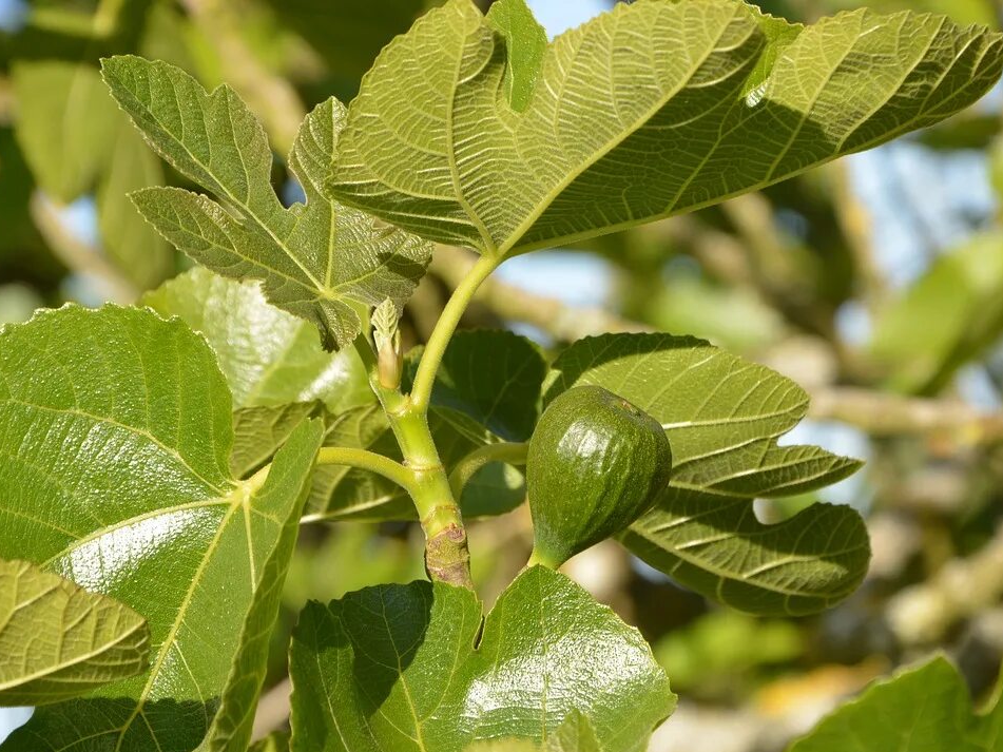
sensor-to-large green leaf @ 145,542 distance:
50.3 centimeters.
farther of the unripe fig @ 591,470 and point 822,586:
Point 822,586.
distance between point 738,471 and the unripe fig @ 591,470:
8.1 centimeters.
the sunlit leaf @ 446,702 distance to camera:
49.2 centimeters.
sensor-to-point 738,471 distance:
55.4 centimeters.
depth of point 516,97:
49.4 centimeters.
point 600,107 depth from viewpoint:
47.9 centimeters.
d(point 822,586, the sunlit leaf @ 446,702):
12.9 centimeters.
